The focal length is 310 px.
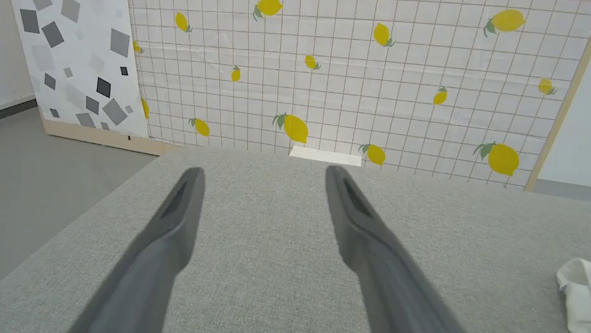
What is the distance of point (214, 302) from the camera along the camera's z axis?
0.853 ft

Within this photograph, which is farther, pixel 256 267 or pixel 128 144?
pixel 128 144

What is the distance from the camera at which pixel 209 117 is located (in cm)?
108.5

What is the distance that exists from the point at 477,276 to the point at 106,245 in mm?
361

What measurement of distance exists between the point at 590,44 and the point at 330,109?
636 millimetres

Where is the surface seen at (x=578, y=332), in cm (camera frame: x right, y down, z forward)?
(22.0, 13.0, 26.4)

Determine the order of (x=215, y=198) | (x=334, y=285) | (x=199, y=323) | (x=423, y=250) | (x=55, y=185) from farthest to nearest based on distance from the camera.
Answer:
(x=55, y=185) → (x=215, y=198) → (x=423, y=250) → (x=334, y=285) → (x=199, y=323)

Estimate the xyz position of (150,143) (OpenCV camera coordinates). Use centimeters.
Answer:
(-58.6, -9.6, 119.6)

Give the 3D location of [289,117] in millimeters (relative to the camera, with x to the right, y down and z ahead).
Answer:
(-23, -164, 1025)

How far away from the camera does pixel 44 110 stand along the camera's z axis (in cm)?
123.5

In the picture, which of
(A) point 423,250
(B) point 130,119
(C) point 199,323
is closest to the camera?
(C) point 199,323

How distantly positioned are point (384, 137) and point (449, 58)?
0.890 feet

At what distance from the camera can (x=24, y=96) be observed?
1.514 metres

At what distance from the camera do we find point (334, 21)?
86.8 centimetres

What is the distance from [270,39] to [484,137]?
26.40 inches

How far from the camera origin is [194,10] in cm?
91.4

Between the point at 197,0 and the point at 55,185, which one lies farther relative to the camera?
the point at 55,185

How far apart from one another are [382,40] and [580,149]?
0.759m

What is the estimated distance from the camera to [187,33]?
95.2 centimetres

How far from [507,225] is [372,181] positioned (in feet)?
0.525

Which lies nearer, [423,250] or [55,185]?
[423,250]

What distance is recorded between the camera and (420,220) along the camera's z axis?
382 mm

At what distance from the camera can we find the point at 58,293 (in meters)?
0.245
